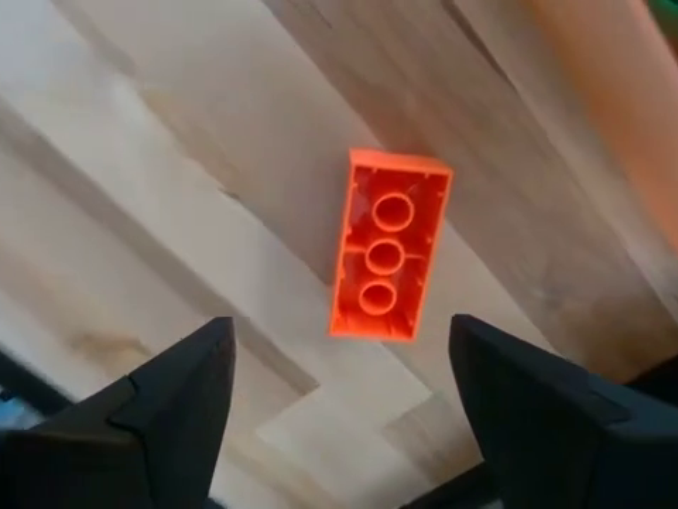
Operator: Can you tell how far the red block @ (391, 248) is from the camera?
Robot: about 0.160 m
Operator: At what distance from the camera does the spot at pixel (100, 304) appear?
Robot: about 0.184 m
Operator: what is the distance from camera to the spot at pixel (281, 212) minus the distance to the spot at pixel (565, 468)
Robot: about 0.103 m
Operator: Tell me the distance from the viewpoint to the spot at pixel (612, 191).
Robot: about 0.173 m
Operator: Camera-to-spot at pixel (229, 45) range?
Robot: about 0.146 m
